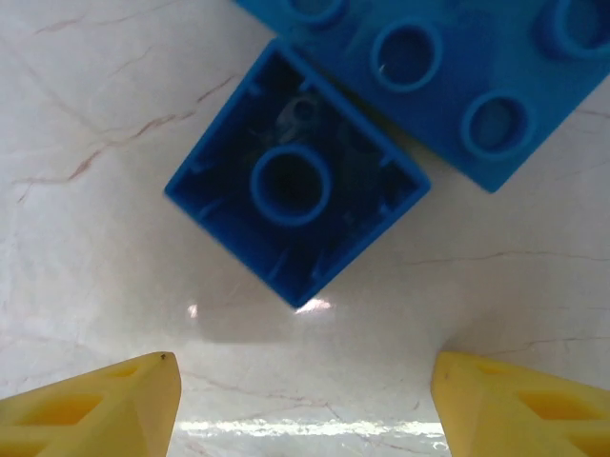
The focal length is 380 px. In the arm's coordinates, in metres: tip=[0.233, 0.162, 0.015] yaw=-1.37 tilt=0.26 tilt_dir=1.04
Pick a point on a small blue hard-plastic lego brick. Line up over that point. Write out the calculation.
Small blue hard-plastic lego brick: at (291, 178)
Where the gripper would land: (310, 358)
Gap right in the image ≈ 0.000 m
Gap up in the image ≈ 0.050 m
Image right, in the arm's axes = (cos(yaw), sin(yaw)) = (cos(-1.37), sin(-1.37)) = (0.199, -0.980)
Image up, in the arm's axes = (-sin(yaw), cos(yaw)) = (0.980, 0.199)
Move = gap right * image right + gap up * image up = 0.000 * (0.199, -0.980) + 0.050 * (0.980, 0.199) = (0.049, 0.010) m
Target = tip + move = (0.233, 0.162) + (0.049, 0.010) = (0.282, 0.172) m
Distance to move = sqrt(0.049^2 + 0.010^2) = 0.050 m
Lined up before moving (within 0.02 m)? 0.050 >= 0.02, so no
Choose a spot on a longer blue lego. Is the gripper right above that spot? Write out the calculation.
Longer blue lego: at (479, 76)
Where the gripper would land: (310, 358)
Gap right in the image ≈ 0.029 m
Gap up in the image ≈ 0.066 m
Image right, in the arm's axes = (cos(yaw), sin(yaw)) = (cos(-1.37), sin(-1.37)) = (0.199, -0.980)
Image up, in the arm's axes = (-sin(yaw), cos(yaw)) = (0.980, 0.199)
Move = gap right * image right + gap up * image up = 0.029 * (0.199, -0.980) + 0.066 * (0.980, 0.199) = (0.070, -0.015) m
Target = tip + move = (0.233, 0.162) + (0.070, -0.015) = (0.303, 0.147) m
Distance to move = sqrt(0.070^2 + (-0.015)^2) = 0.072 m
Lined up (within 0.02 m)? 0.072 >= 0.02, so no
